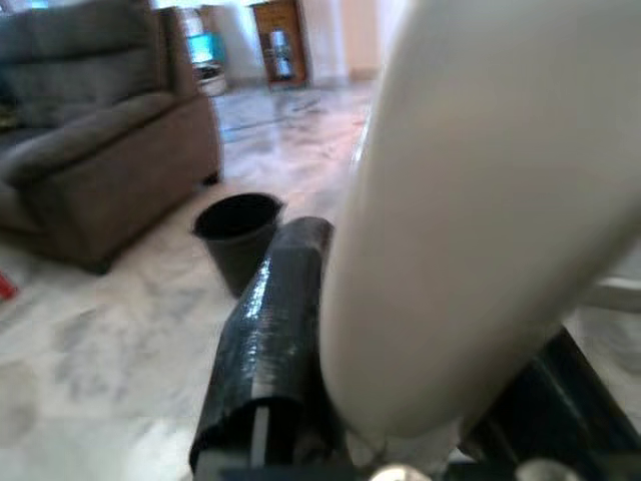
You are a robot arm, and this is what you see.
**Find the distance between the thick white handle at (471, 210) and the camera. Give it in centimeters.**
Somewhere near 6.1 centimeters.

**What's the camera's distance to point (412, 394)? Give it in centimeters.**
Roughly 7.0 centimeters.

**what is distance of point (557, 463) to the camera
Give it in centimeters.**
6.5 centimeters.

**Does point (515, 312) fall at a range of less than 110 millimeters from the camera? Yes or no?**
Yes.

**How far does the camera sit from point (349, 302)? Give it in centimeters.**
Roughly 7.2 centimeters from the viewpoint.

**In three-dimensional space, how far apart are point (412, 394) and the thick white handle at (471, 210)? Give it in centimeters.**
I get 3.3 centimeters.

